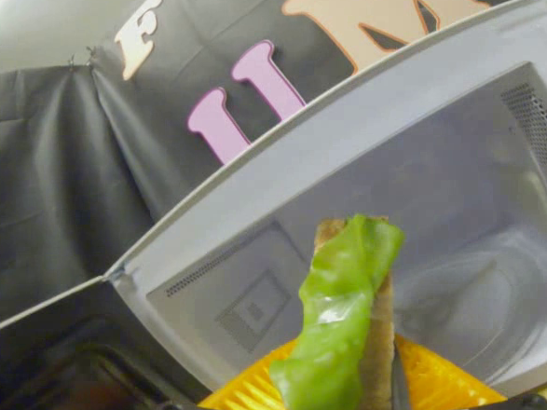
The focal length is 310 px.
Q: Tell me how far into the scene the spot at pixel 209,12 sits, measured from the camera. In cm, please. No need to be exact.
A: Maybe 62 cm.
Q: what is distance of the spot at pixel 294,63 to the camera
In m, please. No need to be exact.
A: 0.55 m from the camera.
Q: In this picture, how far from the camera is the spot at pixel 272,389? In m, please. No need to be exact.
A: I'd estimate 0.09 m.
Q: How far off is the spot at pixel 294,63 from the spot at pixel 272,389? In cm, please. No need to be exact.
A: My estimate is 61 cm.
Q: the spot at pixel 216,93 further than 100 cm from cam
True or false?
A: false
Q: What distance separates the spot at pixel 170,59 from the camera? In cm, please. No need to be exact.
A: It's 71 cm away.
